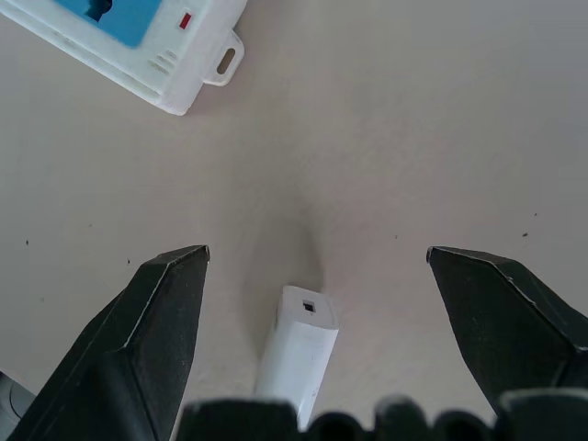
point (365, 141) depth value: 16 centimeters
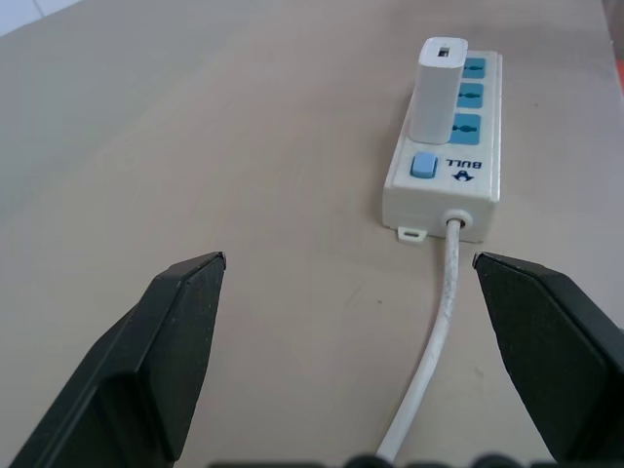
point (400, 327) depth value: 18 centimeters
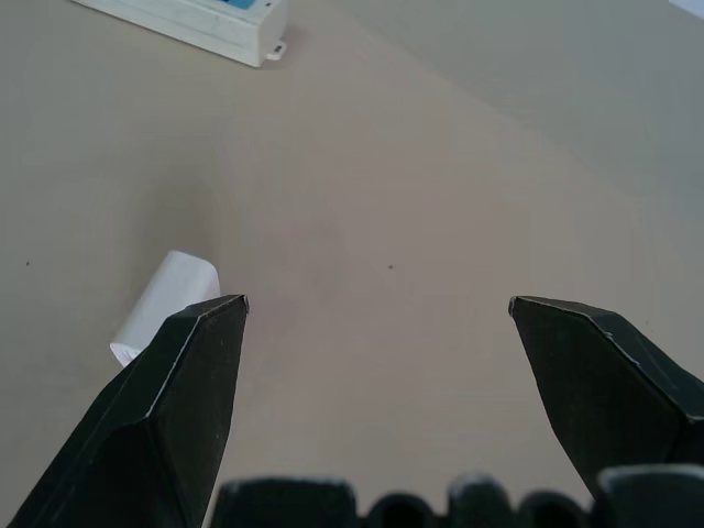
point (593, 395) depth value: 7 centimeters
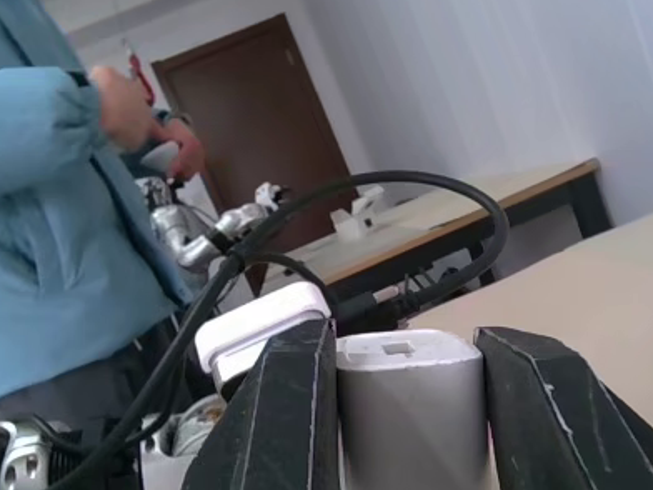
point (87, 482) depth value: 29 centimeters
